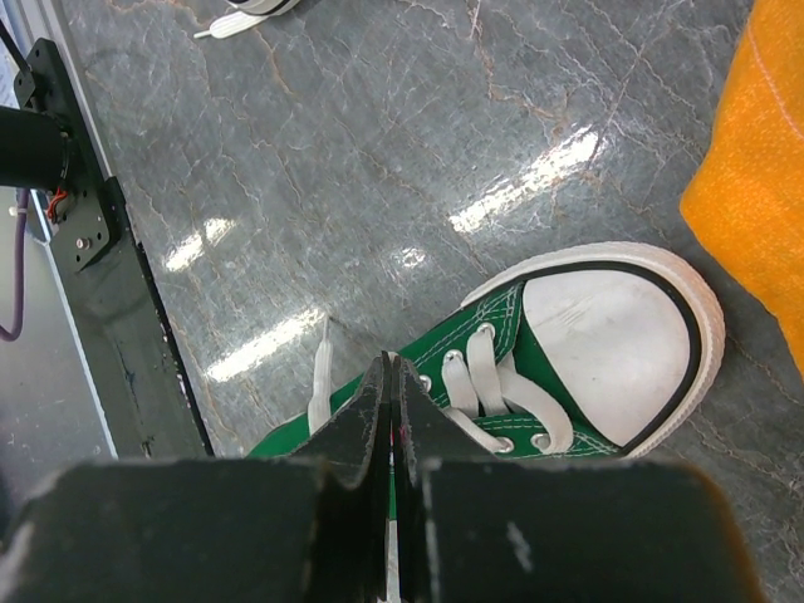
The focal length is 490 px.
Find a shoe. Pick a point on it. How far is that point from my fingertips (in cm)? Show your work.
Where the fingertips would meet: at (393, 371), depth: about 14.9 cm
Shoe: at (584, 352), depth: about 17.8 cm
Forward = object depth - fingertip depth = 17.8 - 14.9 = 2.9 cm
Right of the fingertips: about 6.9 cm
Down from the fingertips: about -0.3 cm
Distance = sqrt(forward^2 + right^2 + down^2) = sqrt(2.9^2 + 6.9^2 + (-0.3)^2) = 7.5 cm
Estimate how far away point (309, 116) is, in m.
0.289
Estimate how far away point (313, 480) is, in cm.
3.5
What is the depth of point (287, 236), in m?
0.306
